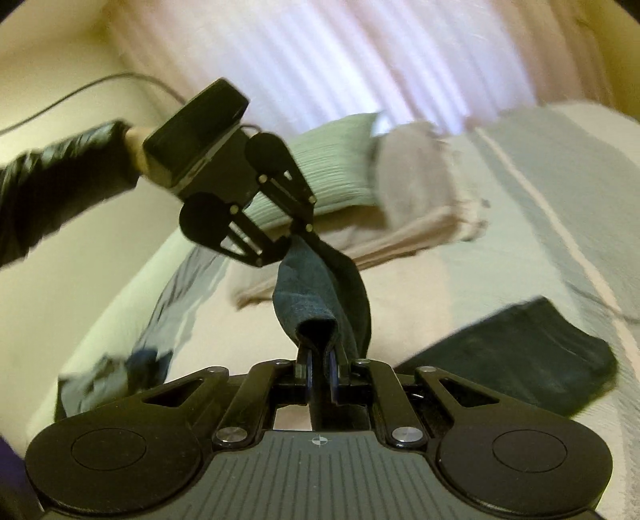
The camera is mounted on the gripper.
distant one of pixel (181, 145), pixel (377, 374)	pixel (181, 145)
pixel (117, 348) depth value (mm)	966
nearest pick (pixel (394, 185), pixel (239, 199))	pixel (239, 199)
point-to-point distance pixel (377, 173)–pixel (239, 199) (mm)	413
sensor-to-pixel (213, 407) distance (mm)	69
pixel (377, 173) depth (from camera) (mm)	594
